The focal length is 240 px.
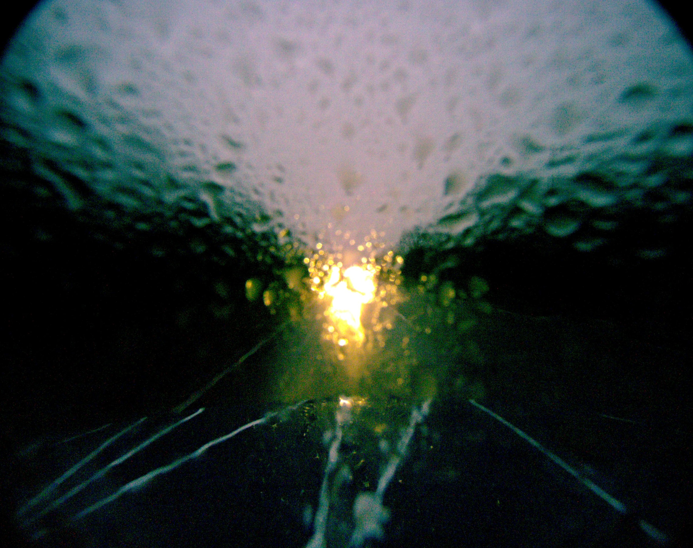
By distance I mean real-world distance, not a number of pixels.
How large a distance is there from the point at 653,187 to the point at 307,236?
3645cm

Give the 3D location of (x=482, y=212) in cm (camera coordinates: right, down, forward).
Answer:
(1173, -558, 2115)

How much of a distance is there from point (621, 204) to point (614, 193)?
4.89 ft

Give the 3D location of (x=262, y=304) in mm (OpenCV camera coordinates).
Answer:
(-5003, 1619, 14329)

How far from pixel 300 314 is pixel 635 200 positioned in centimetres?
1578

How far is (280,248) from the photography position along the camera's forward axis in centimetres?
2720

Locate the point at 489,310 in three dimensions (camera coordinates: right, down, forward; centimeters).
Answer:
(582, 137, 1003)

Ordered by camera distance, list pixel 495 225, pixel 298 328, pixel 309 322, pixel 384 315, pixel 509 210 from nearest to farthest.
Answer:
pixel 298 328, pixel 309 322, pixel 384 315, pixel 509 210, pixel 495 225

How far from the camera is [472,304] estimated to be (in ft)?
38.6

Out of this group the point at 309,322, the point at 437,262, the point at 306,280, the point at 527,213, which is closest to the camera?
the point at 309,322

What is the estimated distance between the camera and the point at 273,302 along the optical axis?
15.9 m

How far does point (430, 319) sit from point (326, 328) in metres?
3.62

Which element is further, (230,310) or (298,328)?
(230,310)

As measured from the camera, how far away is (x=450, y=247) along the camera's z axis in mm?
26821

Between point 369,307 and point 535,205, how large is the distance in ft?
40.6

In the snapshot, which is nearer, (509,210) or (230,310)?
(230,310)

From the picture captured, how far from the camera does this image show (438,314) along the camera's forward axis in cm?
925

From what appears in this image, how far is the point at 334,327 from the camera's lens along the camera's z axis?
25.2 ft

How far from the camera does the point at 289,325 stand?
8.33m

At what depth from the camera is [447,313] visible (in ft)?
31.5

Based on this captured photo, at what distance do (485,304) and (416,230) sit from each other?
120 ft

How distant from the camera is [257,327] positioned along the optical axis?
26.0 ft

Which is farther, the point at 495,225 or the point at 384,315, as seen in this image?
the point at 495,225
